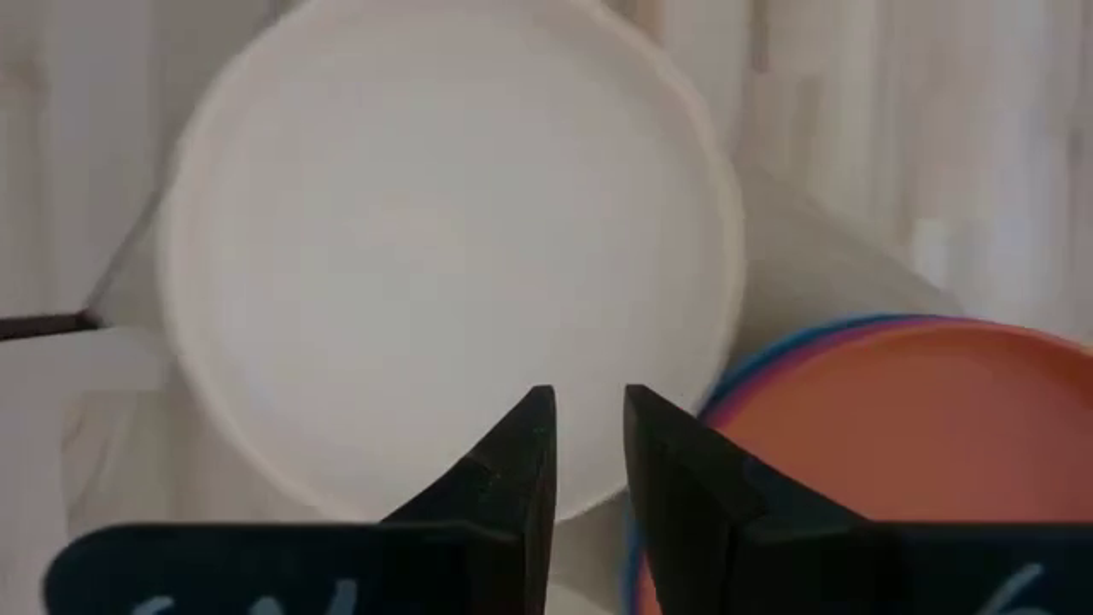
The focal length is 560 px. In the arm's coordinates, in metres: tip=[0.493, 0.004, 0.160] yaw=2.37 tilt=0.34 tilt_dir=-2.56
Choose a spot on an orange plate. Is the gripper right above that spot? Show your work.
Orange plate: at (888, 446)
Spot straight below the gripper: (546, 347)
Gap right in the image ≈ 0.130 m
Gap up in the image ≈ -0.038 m
Image right, in the arm's axes = (cos(yaw), sin(yaw)) = (cos(2.37), sin(2.37)) = (-0.717, 0.697)
Image up, in the arm's axes = (-sin(yaw), cos(yaw)) = (-0.697, -0.717)
Move = gap right × image right + gap up × image up = 0.130 × (-0.717, 0.697) + (-0.038) × (-0.697, -0.717) = (-0.067, 0.118) m
New position = tip + move = (0.493, 0.004) + (-0.067, 0.118) = (0.426, 0.122) m
Length of the move = √((-0.067)² + 0.118²) = 0.136 m
Lined up (within 0.02 m)? 0.136 ≥ 0.02, so no
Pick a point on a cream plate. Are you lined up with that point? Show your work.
Cream plate: at (446, 241)
Spot straight below the gripper: (546, 347)
Gap right in the image ≈ -0.040 m
Gap up in the image ≈ 0.043 m
Image right, in the arm's axes = (cos(yaw), sin(yaw)) = (cos(2.37), sin(2.37)) = (-0.717, 0.697)
Image up, in the arm's axes = (-sin(yaw), cos(yaw)) = (-0.697, -0.717)
Move = gap right × image right + gap up × image up = -0.040 × (-0.717, 0.697) + 0.043 × (-0.697, -0.717) = (-0.001, -0.059) m
New position = tip + move = (0.493, 0.004) + (-0.001, -0.059) = (0.492, -0.055) m
Length of the move = √((-0.001)² + (-0.059)²) = 0.059 m
Lined up (within 0.02 m)? 0.059 ≥ 0.02, so no
